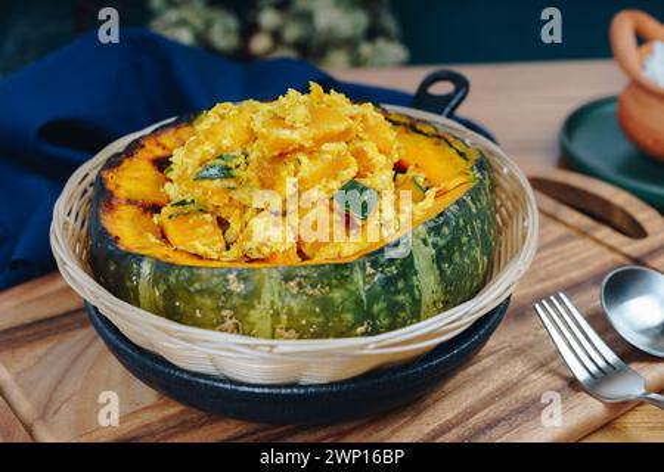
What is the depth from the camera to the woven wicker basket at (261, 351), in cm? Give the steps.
Edge pixels: (57, 269), (540, 225)
Real span across the view ≈ 19.5 cm
Span in the image = √((540 − 57)² + (269 − 225)²) = 485 px
Focal length ≈ 930 px
Depth = focal length × real span ÷ span in the image = 930 × 19.5 ÷ 485 = 37.4 cm
